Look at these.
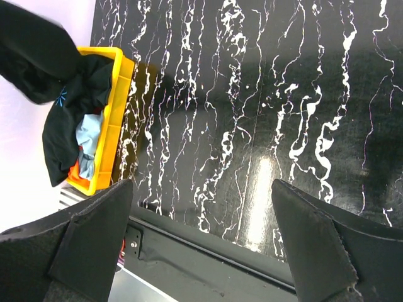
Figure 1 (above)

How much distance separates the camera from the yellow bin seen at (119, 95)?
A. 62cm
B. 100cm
A. 62cm
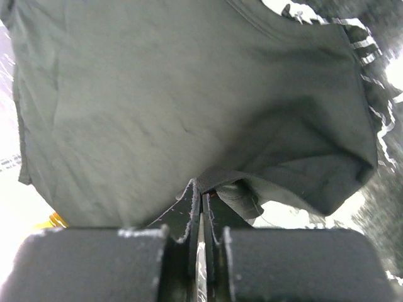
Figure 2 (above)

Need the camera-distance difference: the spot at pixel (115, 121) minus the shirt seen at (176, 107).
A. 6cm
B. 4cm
A. 6cm
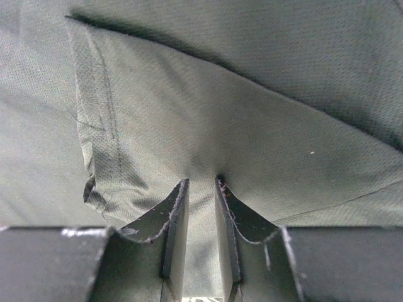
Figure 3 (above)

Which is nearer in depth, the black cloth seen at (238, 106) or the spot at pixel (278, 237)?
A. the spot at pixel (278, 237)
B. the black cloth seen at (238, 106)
A. the spot at pixel (278, 237)
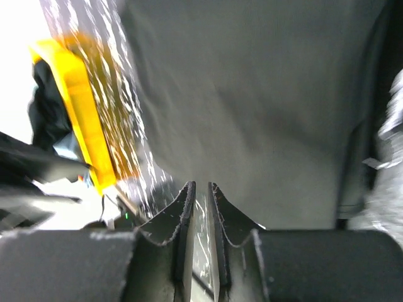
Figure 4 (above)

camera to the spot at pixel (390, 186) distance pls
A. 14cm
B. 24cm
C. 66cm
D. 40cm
A. 14cm
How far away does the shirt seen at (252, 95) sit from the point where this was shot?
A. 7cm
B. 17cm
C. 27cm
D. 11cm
B. 17cm
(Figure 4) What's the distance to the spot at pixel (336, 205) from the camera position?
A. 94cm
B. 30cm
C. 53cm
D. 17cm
D. 17cm
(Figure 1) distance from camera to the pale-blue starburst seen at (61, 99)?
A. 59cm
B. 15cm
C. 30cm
A. 59cm
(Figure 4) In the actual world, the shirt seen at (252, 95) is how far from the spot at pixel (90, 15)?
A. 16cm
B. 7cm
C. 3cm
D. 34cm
D. 34cm
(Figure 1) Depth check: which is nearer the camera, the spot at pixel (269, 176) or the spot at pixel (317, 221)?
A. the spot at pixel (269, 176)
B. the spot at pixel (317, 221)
B. the spot at pixel (317, 221)
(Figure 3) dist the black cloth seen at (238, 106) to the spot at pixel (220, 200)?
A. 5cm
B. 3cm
A. 5cm
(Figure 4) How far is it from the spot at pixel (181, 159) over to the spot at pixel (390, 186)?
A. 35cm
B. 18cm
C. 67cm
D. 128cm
B. 18cm
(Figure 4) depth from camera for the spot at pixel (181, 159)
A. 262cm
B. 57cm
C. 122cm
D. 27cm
D. 27cm
